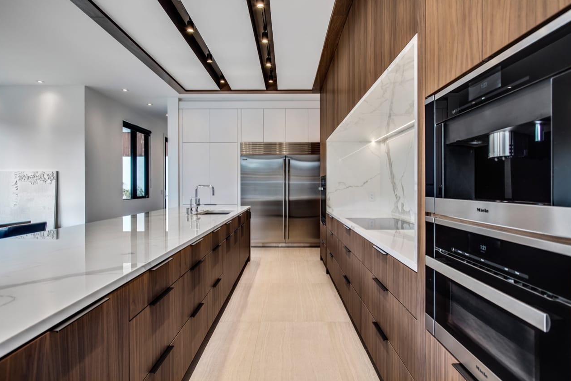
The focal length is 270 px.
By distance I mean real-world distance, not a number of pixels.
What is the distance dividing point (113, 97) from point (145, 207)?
2.47 meters

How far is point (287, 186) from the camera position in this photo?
4.96 meters

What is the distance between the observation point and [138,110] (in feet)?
19.2

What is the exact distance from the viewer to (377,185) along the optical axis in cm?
287

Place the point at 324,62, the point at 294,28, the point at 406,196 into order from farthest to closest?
the point at 324,62, the point at 294,28, the point at 406,196

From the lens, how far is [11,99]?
14.6ft

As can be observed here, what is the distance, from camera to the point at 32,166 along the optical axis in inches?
178

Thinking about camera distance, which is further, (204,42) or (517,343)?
(204,42)

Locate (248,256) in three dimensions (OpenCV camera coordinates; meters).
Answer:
(-0.55, 0.96, 3.96)

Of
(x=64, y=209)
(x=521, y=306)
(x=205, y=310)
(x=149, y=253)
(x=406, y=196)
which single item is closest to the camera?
(x=521, y=306)

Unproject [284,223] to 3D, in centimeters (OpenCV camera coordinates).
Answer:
(-2, 61, 499)

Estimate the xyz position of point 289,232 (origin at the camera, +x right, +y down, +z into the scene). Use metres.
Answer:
(0.07, 0.78, 4.99)

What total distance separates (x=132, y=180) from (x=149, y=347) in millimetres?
5813

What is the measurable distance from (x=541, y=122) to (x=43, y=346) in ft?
3.79

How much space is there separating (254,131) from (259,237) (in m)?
2.00

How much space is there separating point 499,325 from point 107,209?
19.0 feet

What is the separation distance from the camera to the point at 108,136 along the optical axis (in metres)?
5.04

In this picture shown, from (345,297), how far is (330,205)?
1.19m

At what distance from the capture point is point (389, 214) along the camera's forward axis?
8.65ft

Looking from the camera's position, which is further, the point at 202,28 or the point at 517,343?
the point at 202,28

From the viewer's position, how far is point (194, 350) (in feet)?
5.26

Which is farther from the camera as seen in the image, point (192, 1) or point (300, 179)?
point (300, 179)

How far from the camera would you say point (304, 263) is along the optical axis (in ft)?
13.2
